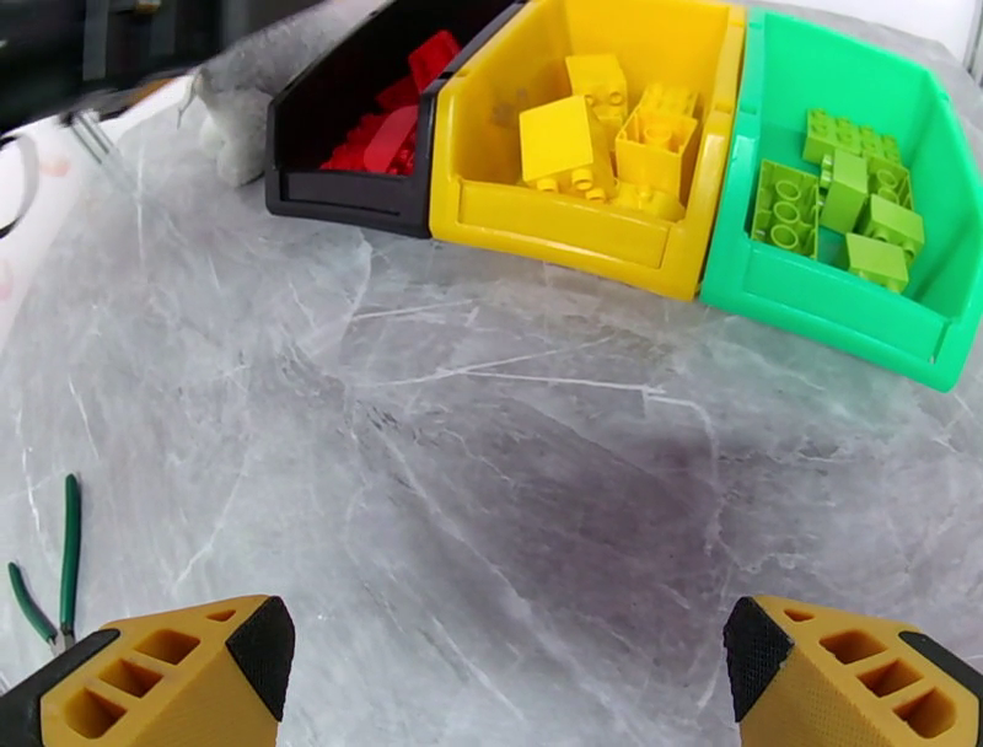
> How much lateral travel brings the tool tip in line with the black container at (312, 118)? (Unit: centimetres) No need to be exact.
12 cm to the left, roughly.
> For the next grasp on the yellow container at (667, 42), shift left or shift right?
Right, I think.
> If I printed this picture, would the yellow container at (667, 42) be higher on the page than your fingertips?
Yes.
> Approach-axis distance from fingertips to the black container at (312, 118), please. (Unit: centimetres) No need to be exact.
25 cm forward.
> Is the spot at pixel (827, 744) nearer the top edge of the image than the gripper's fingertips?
No.
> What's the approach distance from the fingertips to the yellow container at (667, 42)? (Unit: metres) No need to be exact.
0.25 m or so.
